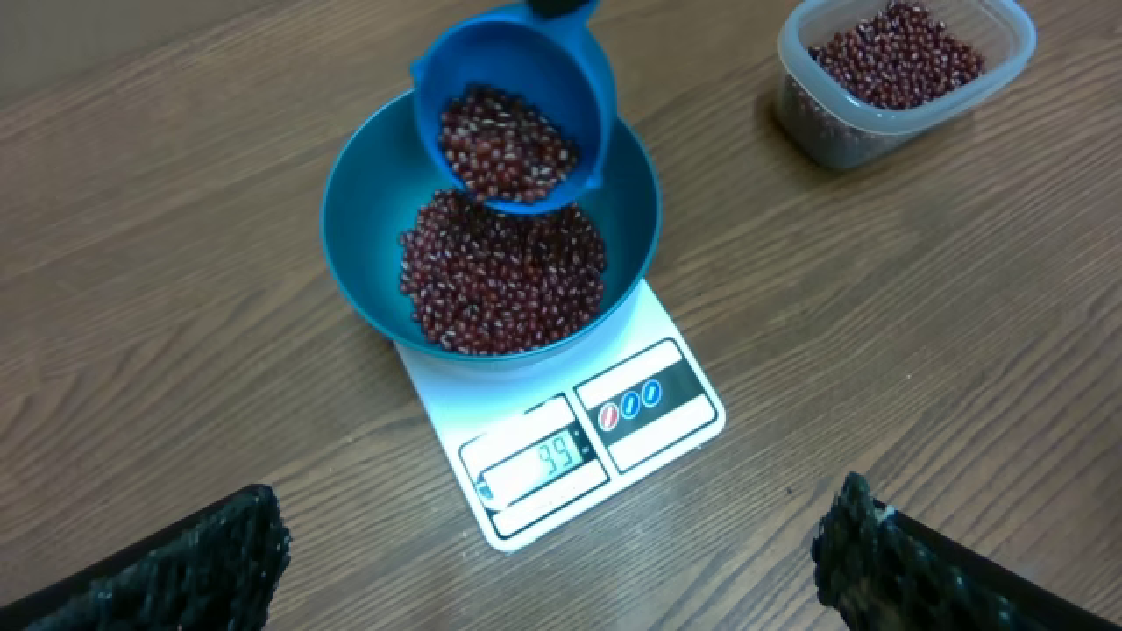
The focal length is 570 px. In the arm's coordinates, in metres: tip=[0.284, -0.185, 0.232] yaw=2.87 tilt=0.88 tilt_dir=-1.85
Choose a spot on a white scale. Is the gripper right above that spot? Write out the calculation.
White scale: pixel (558, 426)
Spot straight below the gripper: (551, 556)
Offset right in the image: about 0.003 m
Offset up in the image: about 0.068 m
Image right, in the arm's axes = (cos(yaw), sin(yaw)) = (cos(2.87), sin(2.87)) = (-0.963, 0.268)
Image up, in the arm's axes = (-sin(yaw), cos(yaw)) = (-0.268, -0.963)
Move = offset right * image right + offset up * image up = 0.003 * (-0.963, 0.268) + 0.068 * (-0.268, -0.963) = (-0.021, -0.065) m
New position = tip + move = (0.284, -0.185) + (-0.021, -0.065) = (0.263, -0.250) m
Length of the move = sqrt((-0.021)^2 + (-0.065)^2) = 0.068 m
Lined up (within 0.02 m)? 0.068 >= 0.02, so no
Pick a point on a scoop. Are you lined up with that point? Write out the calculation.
Scoop: pixel (516, 51)
Spot straight below the gripper: (551, 556)
Offset right in the image: about -0.020 m
Offset up in the image: about 0.203 m
Image right, in the arm's axes = (cos(yaw), sin(yaw)) = (cos(2.87), sin(2.87)) = (-0.963, 0.268)
Image up, in the arm's axes = (-sin(yaw), cos(yaw)) = (-0.268, -0.963)
Move = offset right * image right + offset up * image up = -0.020 * (-0.963, 0.268) + 0.203 * (-0.268, -0.963) = (-0.035, -0.201) m
New position = tip + move = (0.284, -0.185) + (-0.035, -0.201) = (0.249, -0.386) m
Length of the move = sqrt((-0.035)^2 + (-0.201)^2) = 0.204 m
Lined up (within 0.02 m)? 0.204 >= 0.02, so no
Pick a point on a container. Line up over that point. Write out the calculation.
Container: pixel (844, 130)
Spot straight below the gripper: (551, 556)
Offset right in the image: about 0.185 m
Offset up in the image: about 0.255 m
Image right, in the arm's axes = (cos(yaw), sin(yaw)) = (cos(2.87), sin(2.87)) = (-0.963, 0.268)
Image up, in the arm's axes = (-sin(yaw), cos(yaw)) = (-0.268, -0.963)
Move = offset right * image right + offset up * image up = 0.185 * (-0.963, 0.268) + 0.255 * (-0.268, -0.963) = (-0.246, -0.196) m
New position = tip + move = (0.284, -0.185) + (-0.246, -0.196) = (0.038, -0.381) m
Length of the move = sqrt((-0.246)^2 + (-0.196)^2) = 0.315 m
Lined up already (within 0.02 m)? 0.315 >= 0.02, so no
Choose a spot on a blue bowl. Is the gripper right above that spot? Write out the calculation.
Blue bowl: pixel (383, 183)
Spot straight below the gripper: (551, 556)
Offset right in the image: about -0.100 m
Offset up in the image: about 0.193 m
Image right, in the arm's axes = (cos(yaw), sin(yaw)) = (cos(2.87), sin(2.87)) = (-0.963, 0.268)
Image up, in the arm's axes = (-sin(yaw), cos(yaw)) = (-0.268, -0.963)
Move = offset right * image right + offset up * image up = -0.100 * (-0.963, 0.268) + 0.193 * (-0.268, -0.963) = (0.045, -0.213) m
New position = tip + move = (0.284, -0.185) + (0.045, -0.213) = (0.329, -0.398) m
Length of the move = sqrt(0.045^2 + (-0.213)^2) = 0.218 m
Lined up (within 0.02 m)? 0.218 >= 0.02, so no
